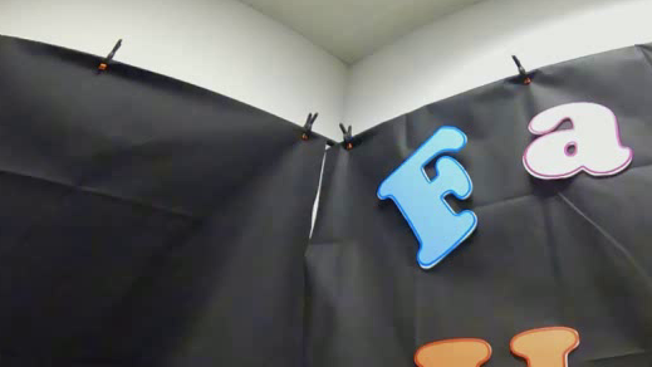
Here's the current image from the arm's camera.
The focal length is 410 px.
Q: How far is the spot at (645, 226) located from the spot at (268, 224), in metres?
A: Roughly 0.77 metres in a straight line.
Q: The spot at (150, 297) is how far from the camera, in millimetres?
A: Around 695 millimetres.
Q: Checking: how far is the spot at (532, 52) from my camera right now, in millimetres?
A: 1121 millimetres from the camera.
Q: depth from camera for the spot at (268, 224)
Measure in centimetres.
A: 92 centimetres or so.
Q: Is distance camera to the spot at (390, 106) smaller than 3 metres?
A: Yes
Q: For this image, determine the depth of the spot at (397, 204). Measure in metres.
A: That's 0.88 metres.
